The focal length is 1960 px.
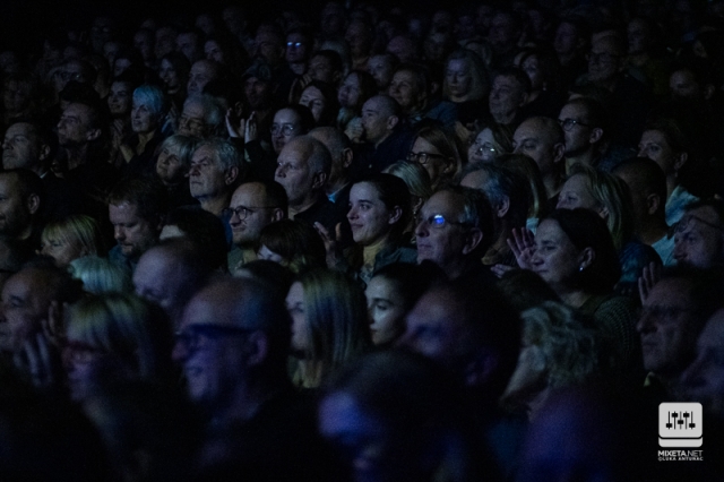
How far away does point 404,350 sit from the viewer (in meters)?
4.61

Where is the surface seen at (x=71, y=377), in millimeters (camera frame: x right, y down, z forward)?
(-812, 381, 5496)

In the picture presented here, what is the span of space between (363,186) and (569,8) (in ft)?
31.5

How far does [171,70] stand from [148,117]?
2.19m

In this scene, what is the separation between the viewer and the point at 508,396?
17.5 feet

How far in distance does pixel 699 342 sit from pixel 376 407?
1.23m

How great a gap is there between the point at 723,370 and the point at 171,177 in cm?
671

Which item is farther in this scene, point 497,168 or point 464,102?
point 464,102

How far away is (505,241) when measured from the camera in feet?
27.6

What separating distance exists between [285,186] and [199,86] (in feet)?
13.4

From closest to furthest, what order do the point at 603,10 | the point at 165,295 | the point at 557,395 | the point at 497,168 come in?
the point at 557,395, the point at 165,295, the point at 497,168, the point at 603,10

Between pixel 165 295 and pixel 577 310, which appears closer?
pixel 577 310

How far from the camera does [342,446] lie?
4.43 metres

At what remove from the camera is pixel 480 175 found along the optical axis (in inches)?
341

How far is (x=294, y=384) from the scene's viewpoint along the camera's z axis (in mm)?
5917

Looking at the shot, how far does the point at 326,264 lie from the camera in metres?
8.00

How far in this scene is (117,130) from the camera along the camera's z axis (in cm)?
1374

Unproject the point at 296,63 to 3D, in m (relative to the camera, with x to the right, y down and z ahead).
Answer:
(-0.51, -1.40, 15.54)

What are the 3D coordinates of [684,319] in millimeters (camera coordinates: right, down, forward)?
(893, 217, 5434)

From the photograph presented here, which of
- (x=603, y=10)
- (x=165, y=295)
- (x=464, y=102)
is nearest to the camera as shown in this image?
(x=165, y=295)

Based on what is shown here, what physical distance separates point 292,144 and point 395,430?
6.13 meters

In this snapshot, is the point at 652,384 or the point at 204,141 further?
the point at 204,141

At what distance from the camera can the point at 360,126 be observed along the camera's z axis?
40.5ft
